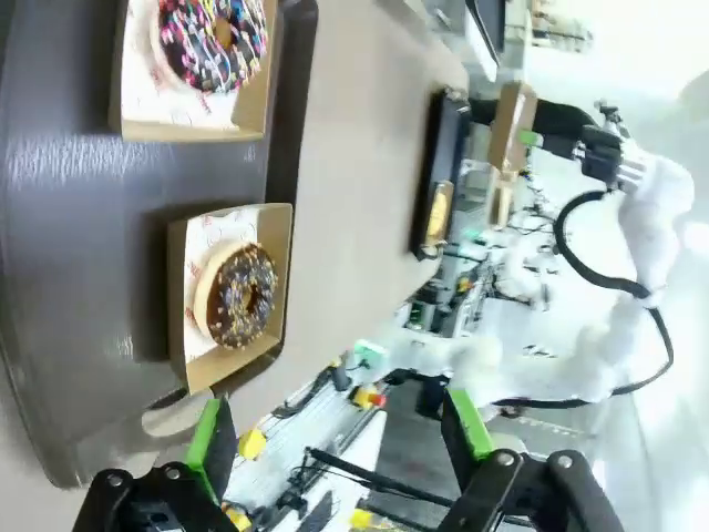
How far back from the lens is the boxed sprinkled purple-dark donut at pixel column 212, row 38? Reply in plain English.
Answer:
Its depth is about 22.2 centimetres.
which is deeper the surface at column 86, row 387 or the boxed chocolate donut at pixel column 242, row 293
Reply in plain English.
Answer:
The boxed chocolate donut at pixel column 242, row 293 is further.
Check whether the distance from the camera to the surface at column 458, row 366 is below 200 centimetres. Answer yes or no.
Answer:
Yes
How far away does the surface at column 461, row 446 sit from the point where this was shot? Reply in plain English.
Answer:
About 11.3 centimetres.
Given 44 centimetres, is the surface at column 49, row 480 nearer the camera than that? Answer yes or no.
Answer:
Yes
